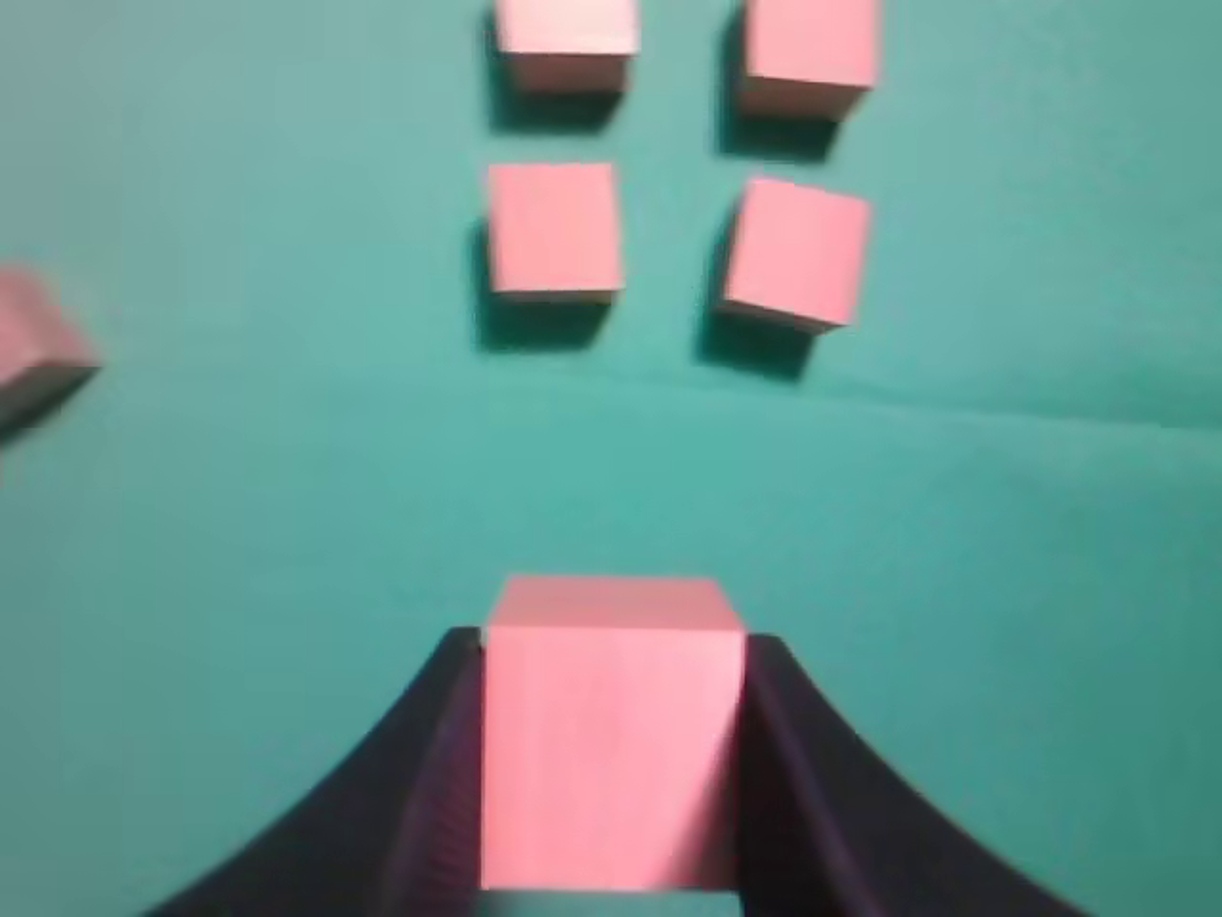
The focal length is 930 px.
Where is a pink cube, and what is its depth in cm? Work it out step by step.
Position in the image: (799, 237)
Endpoints: (785, 321), (810, 188)
Size in the image = sqrt((810 - 785)^2 + (321 - 188)^2) = 135 px
True size: about 3.2 cm
Depth = focal length * true size / size in the image = 930 * 3.2 / 135 = 22.0 cm
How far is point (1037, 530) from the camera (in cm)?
26.1
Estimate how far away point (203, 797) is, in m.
0.25
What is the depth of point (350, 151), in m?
0.25
